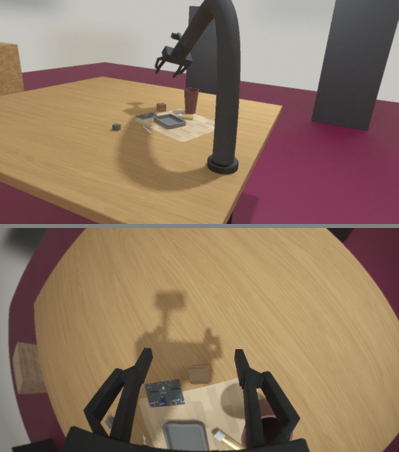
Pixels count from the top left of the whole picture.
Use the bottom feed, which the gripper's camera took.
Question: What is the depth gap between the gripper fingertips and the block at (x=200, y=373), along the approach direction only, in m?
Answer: 0.076 m

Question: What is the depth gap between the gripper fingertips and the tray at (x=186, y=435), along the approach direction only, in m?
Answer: 0.016 m

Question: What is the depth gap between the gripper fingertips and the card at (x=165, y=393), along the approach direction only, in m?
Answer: 0.082 m

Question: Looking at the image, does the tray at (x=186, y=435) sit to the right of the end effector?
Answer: nope

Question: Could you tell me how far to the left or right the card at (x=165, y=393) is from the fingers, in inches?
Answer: left: 2.9 in

